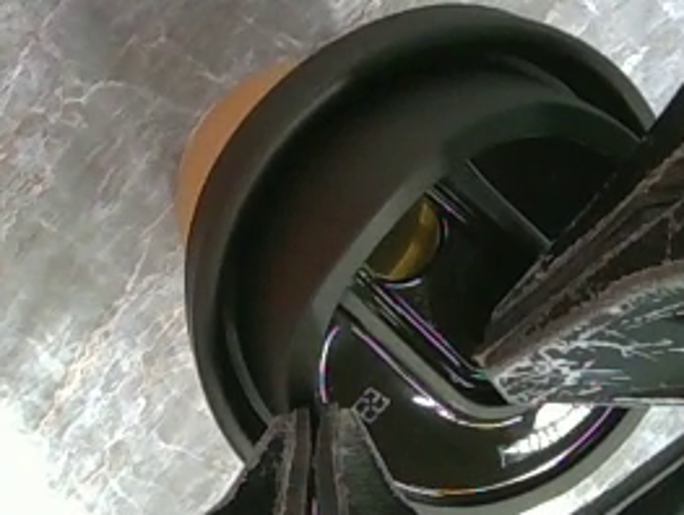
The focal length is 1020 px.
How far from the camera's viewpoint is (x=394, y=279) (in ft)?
0.505

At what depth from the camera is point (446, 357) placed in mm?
155

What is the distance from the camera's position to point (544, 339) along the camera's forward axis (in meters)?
0.135

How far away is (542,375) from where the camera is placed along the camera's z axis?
14.2cm

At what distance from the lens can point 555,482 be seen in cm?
17.4

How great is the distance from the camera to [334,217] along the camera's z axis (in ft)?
0.463

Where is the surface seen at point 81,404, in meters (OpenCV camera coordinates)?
(-0.064, 0.036, 0.247)

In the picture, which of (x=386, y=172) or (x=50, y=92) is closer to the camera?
(x=386, y=172)

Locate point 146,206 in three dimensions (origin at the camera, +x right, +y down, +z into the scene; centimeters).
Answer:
(-4.6, -1.2, 24.1)

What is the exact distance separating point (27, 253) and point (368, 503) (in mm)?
151

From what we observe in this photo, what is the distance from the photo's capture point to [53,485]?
0.821 feet

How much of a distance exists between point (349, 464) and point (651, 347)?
42 mm

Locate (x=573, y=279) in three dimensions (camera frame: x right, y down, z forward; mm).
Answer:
(30, 3, 134)

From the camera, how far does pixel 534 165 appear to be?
15.3 centimetres

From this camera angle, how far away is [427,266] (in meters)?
0.155

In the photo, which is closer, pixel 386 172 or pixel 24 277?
pixel 386 172

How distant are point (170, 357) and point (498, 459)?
108 millimetres

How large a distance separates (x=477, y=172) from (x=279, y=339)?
0.121ft

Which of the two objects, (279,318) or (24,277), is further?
(24,277)

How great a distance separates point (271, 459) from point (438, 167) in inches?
1.79

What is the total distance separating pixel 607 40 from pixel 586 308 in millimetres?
160
